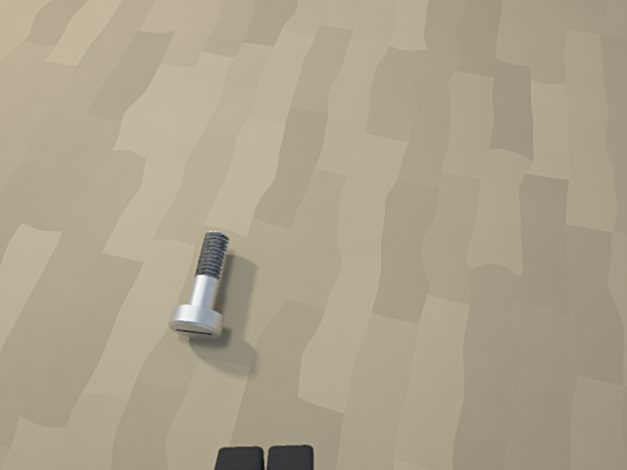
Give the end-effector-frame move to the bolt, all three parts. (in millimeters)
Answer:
Left: 29 millimeters, up: 5 millimeters, forward: 79 millimeters.
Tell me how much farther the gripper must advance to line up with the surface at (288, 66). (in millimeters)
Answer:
180 millimeters.
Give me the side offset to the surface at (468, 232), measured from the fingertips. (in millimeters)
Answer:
Right: 76 millimeters.
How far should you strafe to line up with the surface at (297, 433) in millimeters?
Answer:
Right: 5 millimeters.
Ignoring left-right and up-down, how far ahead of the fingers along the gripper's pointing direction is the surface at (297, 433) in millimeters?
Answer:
56 millimeters.
